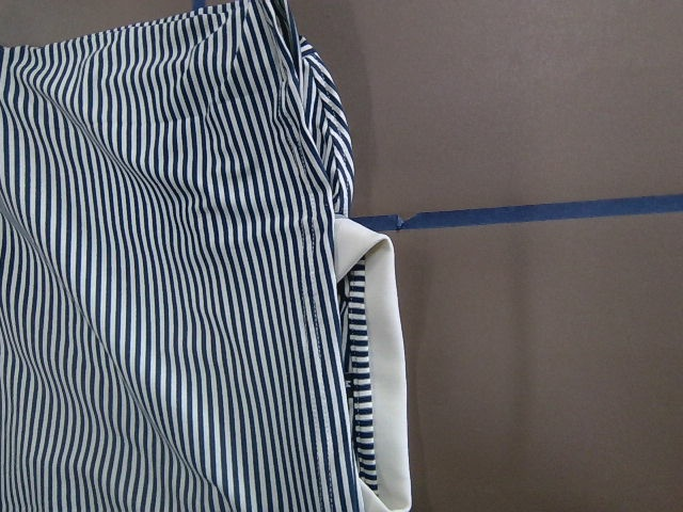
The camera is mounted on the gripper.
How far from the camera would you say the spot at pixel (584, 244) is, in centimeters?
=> ~28.3 cm
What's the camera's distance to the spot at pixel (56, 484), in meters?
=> ~0.317 m
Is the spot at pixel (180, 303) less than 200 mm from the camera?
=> No
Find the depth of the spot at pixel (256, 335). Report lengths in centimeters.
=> ~29.8 cm
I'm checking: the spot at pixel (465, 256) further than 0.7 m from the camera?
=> No
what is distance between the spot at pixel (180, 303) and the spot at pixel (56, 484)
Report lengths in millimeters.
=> ~144 mm
